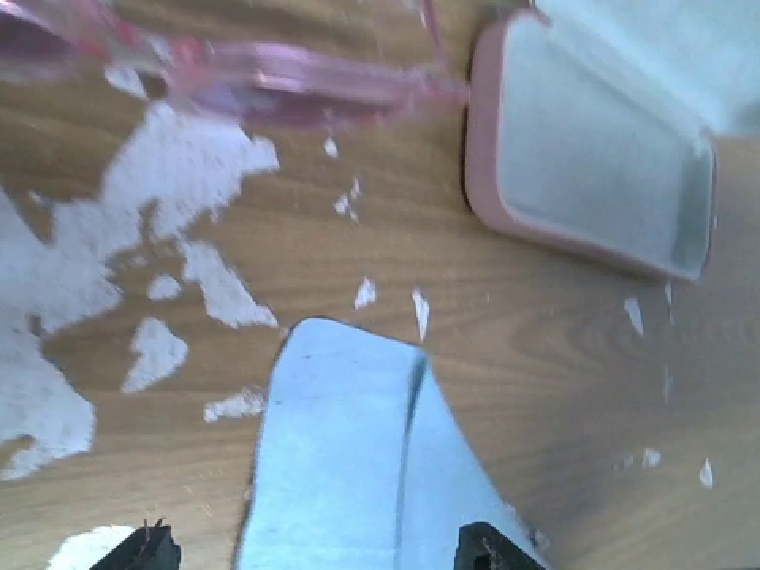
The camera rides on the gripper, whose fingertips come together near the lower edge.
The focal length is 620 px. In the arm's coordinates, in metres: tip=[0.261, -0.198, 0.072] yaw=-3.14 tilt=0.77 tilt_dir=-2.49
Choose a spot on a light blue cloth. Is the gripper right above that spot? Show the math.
Light blue cloth: pixel (371, 478)
Spot straight below the gripper: (153, 488)
Offset right in the image: about 0.068 m
Offset up in the image: about -0.008 m
Image right, in the arm's axes = (cos(yaw), sin(yaw)) = (cos(-3.14), sin(-3.14)) = (-1.000, -0.002)
Image up, in the arm's axes = (-sin(yaw), cos(yaw)) = (0.002, -1.000)
Move = offset right * image right + offset up * image up = 0.068 * (-1.000, -0.002) + (-0.008) * (0.002, -1.000) = (-0.068, 0.008) m
New position = tip + move = (0.261, -0.198) + (-0.068, 0.008) = (0.193, -0.190) m
Distance to move = sqrt((-0.068)^2 + 0.008^2) = 0.068 m
Lined up (within 0.02 m)? 0.068 >= 0.02, so no
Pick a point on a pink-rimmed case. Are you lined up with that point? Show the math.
Pink-rimmed case: pixel (642, 59)
Spot straight below the gripper: (153, 488)
Offset right in the image: about 0.181 m
Offset up in the image: about 0.137 m
Image right, in the arm's axes = (cos(yaw), sin(yaw)) = (cos(-3.14), sin(-3.14)) = (-1.000, -0.002)
Image up, in the arm's axes = (-sin(yaw), cos(yaw)) = (0.002, -1.000)
Move = offset right * image right + offset up * image up = 0.181 * (-1.000, -0.002) + 0.137 * (0.002, -1.000) = (-0.181, -0.137) m
New position = tip + move = (0.261, -0.198) + (-0.181, -0.137) = (0.080, -0.335) m
Distance to move = sqrt((-0.181)^2 + (-0.137)^2) = 0.227 m
Lined up (within 0.02 m)? 0.227 >= 0.02, so no
